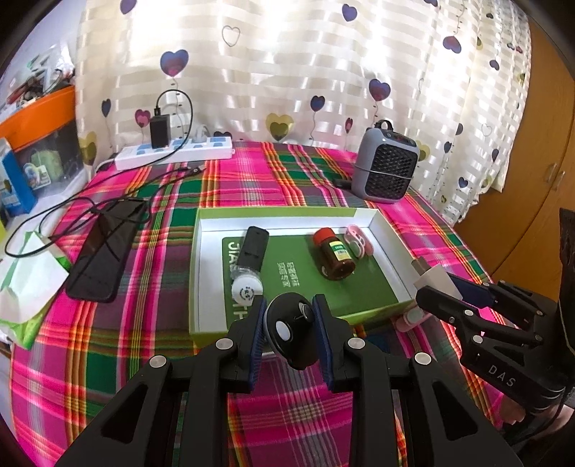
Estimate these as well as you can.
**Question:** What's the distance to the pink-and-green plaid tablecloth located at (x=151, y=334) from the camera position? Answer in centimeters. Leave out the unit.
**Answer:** 15.6

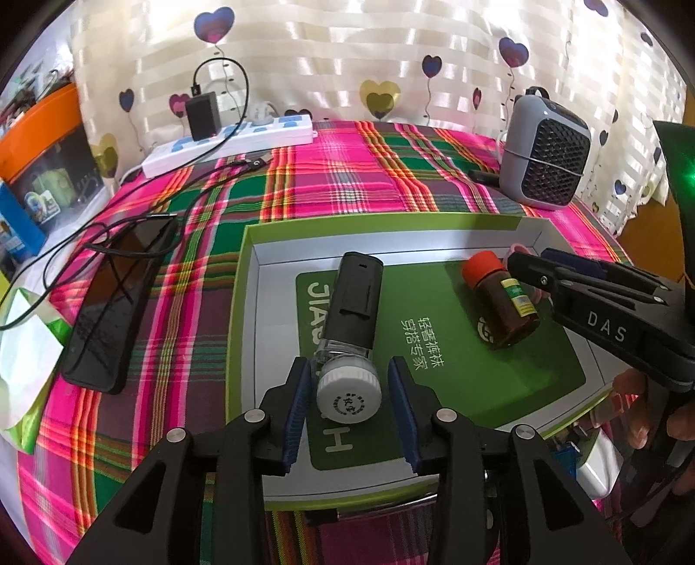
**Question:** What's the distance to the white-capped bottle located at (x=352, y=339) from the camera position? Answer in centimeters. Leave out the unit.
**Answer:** 12.1

